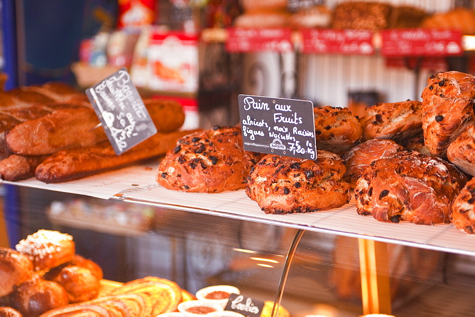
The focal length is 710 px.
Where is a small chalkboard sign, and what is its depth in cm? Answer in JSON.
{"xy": [120, 110], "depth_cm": 109.5}
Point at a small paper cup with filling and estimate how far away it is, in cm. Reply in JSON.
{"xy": [216, 294], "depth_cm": 97.7}
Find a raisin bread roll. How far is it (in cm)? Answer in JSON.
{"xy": [408, 189], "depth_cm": 88.2}
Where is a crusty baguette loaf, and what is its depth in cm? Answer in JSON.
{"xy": [80, 127], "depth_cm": 115.3}
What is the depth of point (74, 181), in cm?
108.7
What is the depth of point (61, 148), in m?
1.132
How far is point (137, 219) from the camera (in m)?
1.056
